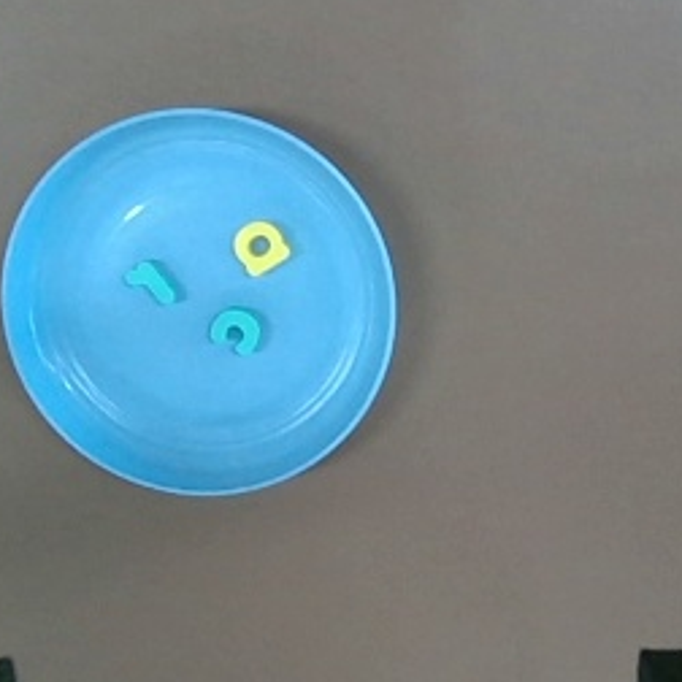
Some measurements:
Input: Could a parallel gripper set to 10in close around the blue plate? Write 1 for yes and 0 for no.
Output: 1
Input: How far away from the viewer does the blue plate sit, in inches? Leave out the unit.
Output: 21.5
